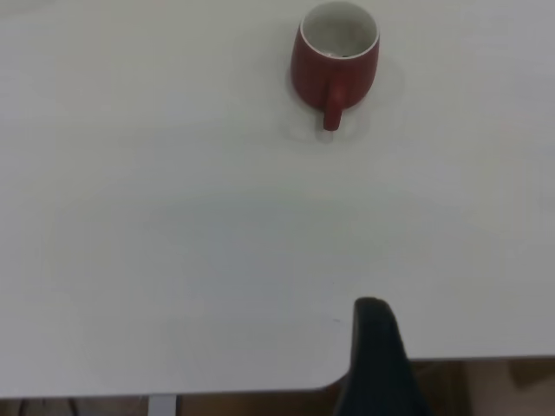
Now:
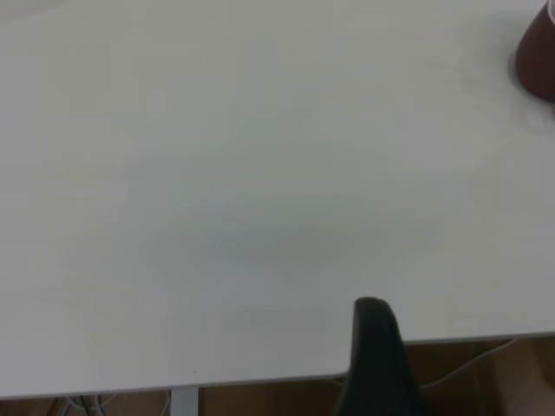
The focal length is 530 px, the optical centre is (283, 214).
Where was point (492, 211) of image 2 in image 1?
[471, 236]
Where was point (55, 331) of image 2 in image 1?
[41, 336]
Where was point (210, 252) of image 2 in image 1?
[196, 264]
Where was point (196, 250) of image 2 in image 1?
[183, 261]
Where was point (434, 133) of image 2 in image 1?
[420, 156]
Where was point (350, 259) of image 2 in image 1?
[333, 277]
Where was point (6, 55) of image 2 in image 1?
[0, 52]
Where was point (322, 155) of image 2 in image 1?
[310, 172]
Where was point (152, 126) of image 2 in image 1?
[144, 134]
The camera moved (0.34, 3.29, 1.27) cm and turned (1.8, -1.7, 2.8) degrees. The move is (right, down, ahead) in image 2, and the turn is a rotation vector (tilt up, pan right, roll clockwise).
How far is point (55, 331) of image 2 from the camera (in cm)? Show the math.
Match in image 1: (41, 336)
Lens distortion: small
Without the rotation = (41, 336) rotated by (-1.8, 1.7, -2.8) degrees = (64, 363)
Parallax in y = 363 − 331 = 32 px
Pixels from centre = 363 − 214 = 149 px
Depth = (focal length × move down − pixels from centre × move ahead) ÷ parallax = (530 × 3.29 − 149 × 1.27) ÷ 32 = (1743.7 − 189.23) ÷ 32 = 1554.47 ÷ 32 = 48.6 cm
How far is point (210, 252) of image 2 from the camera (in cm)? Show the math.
Match in image 1: (196, 264)
Lens distortion: small
Without the rotation = (196, 264) rotated by (-1.8, 1.7, -2.8) degrees = (215, 284)
Parallax in y = 284 − 252 = 32 px
Pixels from centre = 284 − 214 = 70 px
Depth = (focal length × move down − pixels from centre × move ahead) ÷ parallax = (530 × 3.29 − 70 × 1.27) ÷ 32 = (1743.7 − 88.9) ÷ 32 = 1654.8 ÷ 32 = 51.7 cm
